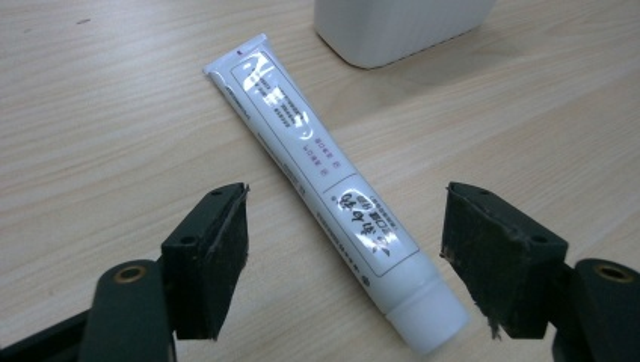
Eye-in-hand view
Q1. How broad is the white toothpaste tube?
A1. 28 mm.

